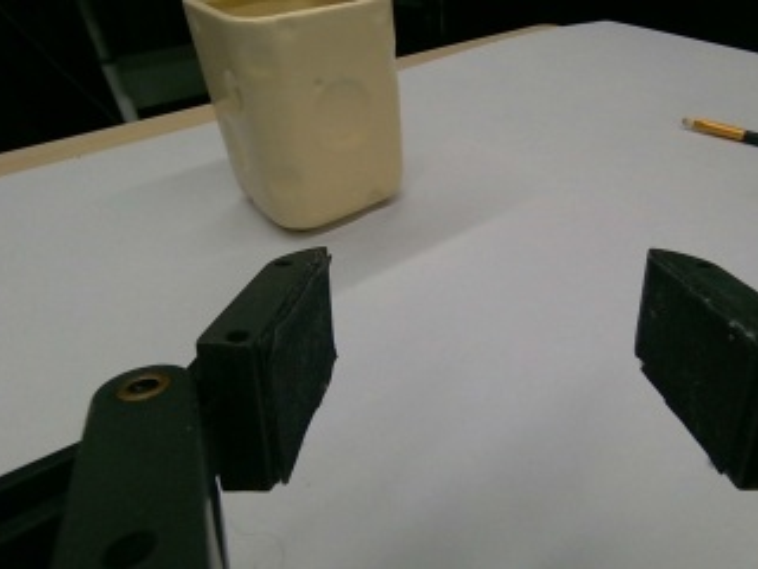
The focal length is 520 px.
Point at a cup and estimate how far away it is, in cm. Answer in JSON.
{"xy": [294, 53], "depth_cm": 22.1}
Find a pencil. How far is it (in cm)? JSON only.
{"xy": [702, 124], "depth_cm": 37.7}
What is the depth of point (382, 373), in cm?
20.5
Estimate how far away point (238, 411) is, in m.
0.073
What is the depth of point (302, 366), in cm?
8.6
